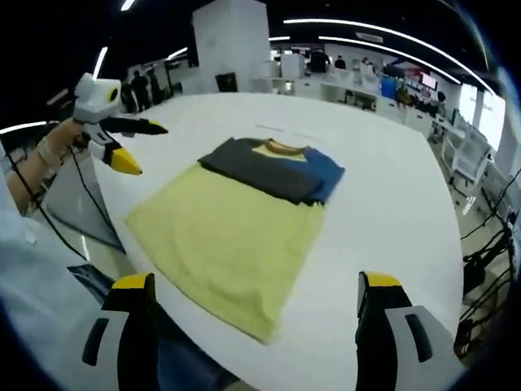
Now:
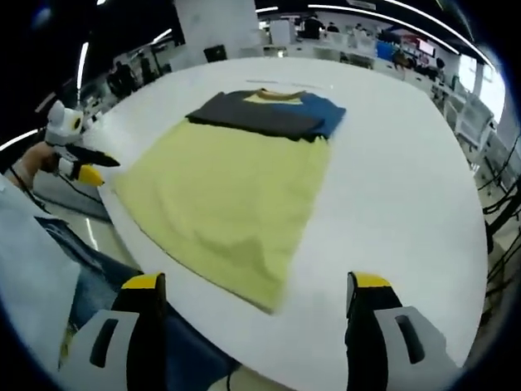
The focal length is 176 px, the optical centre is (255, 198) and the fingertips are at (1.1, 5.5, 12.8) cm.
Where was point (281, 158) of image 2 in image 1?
[281, 221]
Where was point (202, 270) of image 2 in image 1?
[212, 308]
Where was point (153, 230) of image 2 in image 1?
[168, 270]
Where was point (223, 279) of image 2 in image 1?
[229, 316]
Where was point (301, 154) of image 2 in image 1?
[299, 219]
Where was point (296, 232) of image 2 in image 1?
[289, 284]
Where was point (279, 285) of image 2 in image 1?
[274, 325]
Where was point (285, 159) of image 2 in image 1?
[285, 223]
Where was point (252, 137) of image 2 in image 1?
[258, 195]
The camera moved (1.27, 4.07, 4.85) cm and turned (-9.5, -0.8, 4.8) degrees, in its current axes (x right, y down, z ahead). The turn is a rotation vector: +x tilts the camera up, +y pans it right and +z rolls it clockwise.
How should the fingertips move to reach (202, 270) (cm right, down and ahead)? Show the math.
Same point in image 1: (212, 308)
Lens distortion: significant, but it mostly cancels in the depth
Without the rotation = (212, 308) rotated by (9.5, 0.8, -4.8) degrees = (225, 273)
Disparity in x = 225 - 202 = 23 px
Pixels from centre = 225 - 255 = -30 px
Depth = (focal length * move right - pixels from centre * move ahead) / disparity = (176 * 1.27 - (-30) * 4.85) / 23 = (223.52 - (-145.5)) / 23 = 369.02 / 23 = 16.0 cm
Right of the camera ~ -5.3 cm
Down from the camera ~ 7.3 cm
Offset = (right, down, depth) - fingertips = (-5.3, 7.3, 16.0) - (1.1, 5.5, 12.8) = (-6.4, 1.8, 3.2) cm
Between the fingers? no
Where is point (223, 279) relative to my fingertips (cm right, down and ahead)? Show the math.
Same point in image 1: (229, 316)
Lens distortion: significant, but it mostly cancels in the depth
Without the rotation = (229, 316) rotated by (9.5, 0.8, -4.8) degrees = (242, 279)
Disparity in x = 242 - 223 = 19 px
Pixels from centre = 242 - 255 = -13 px
Depth = (focal length * move right - pixels from centre * move ahead) / disparity = (176 * 1.27 - (-13) * 4.85) / 19 = (223.52 - (-63.05)) / 19 = 286.57 / 19 = 15.1 cm
Right of the camera ~ -3.0 cm
Down from the camera ~ 7.6 cm
Offset = (right, down, depth) - fingertips = (-3.0, 7.6, 15.1) - (1.1, 5.5, 12.8) = (-4.1, 2.1, 2.3) cm
Between the fingers? no
